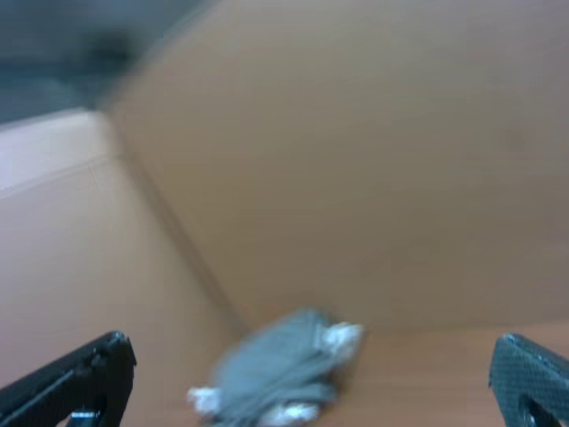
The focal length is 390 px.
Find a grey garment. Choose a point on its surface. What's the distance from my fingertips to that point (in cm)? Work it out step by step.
Where the fingertips would meet: at (311, 353), depth ~ 9.5 cm
Grey garment: at (274, 373), depth ~ 73.1 cm
Forward = object depth - fingertip depth = 73.1 - 9.5 = 63.6 cm
Right of the fingertips ~ -7.1 cm
Down from the fingertips ~ 27.2 cm
Total distance = sqrt(forward**2 + right**2 + down**2) = sqrt(63.6**2 + (-7.1)**2 + 27.2**2) = 69.5 cm
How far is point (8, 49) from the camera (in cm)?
213.7
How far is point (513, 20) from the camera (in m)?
0.50
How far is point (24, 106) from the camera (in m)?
2.16
